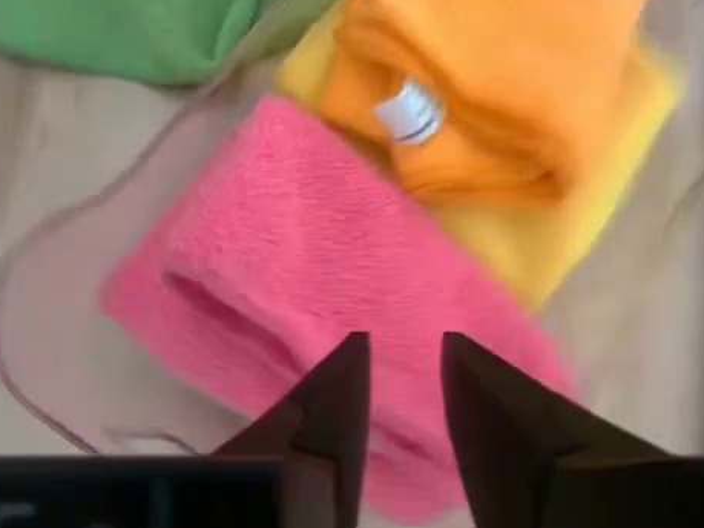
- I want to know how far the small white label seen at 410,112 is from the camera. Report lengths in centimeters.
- Estimated at 16.9 cm.
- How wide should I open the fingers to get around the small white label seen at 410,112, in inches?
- 0.8 in wide.
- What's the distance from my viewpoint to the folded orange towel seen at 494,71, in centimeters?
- I'd estimate 17.6 cm.
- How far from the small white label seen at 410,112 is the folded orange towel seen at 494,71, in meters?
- Somewhere around 0.036 m.
